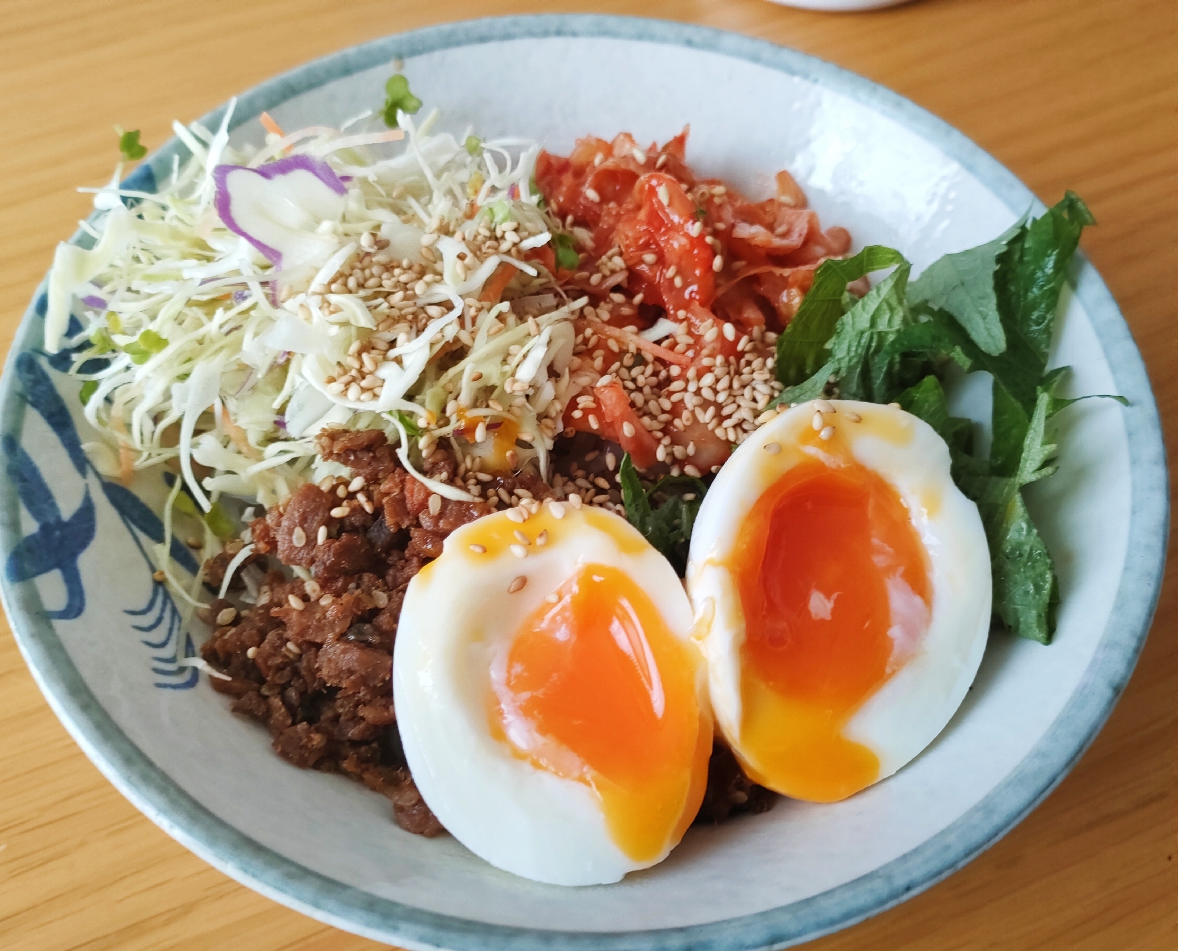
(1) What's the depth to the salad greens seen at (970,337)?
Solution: 16.3cm
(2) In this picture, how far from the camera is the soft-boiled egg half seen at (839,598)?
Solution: 14.6cm
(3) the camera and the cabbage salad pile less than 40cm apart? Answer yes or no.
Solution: Yes
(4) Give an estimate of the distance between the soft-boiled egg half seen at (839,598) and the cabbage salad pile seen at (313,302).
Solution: 8.6cm
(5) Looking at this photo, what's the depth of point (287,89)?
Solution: 18.6cm
